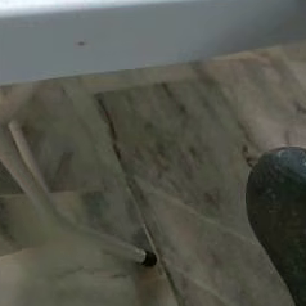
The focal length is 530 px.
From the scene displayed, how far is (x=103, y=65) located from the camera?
0.218 metres

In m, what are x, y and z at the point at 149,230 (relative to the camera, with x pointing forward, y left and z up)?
(0.998, 0.010, -0.145)

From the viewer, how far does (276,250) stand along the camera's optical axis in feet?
0.327

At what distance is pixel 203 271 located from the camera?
99.3 cm

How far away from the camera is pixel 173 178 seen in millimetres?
1090

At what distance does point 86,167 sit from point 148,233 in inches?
6.72

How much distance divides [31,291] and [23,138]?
289mm

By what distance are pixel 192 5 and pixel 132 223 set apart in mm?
793

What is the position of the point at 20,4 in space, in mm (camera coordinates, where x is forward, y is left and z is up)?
(188, 49, 55)

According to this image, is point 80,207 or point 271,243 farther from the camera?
point 80,207

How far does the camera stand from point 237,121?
1.254m

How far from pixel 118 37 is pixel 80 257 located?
73.6 centimetres

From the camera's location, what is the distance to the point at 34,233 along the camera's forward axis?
0.898m

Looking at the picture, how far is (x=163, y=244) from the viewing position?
99.4 cm

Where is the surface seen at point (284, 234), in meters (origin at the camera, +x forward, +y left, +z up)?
(0.097, -0.022, -0.014)

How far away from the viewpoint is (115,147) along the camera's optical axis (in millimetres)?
1079

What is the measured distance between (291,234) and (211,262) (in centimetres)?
93.7

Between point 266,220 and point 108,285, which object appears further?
point 108,285

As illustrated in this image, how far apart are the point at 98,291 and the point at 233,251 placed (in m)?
0.285

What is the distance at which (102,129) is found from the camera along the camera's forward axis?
1.096m
